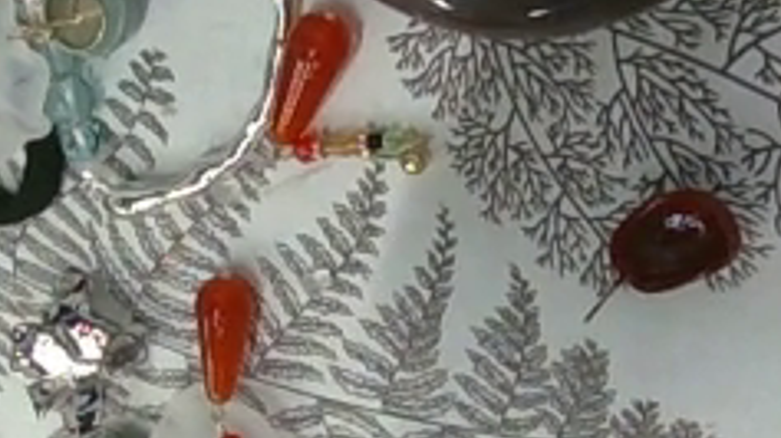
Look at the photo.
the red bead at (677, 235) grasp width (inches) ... 0.6
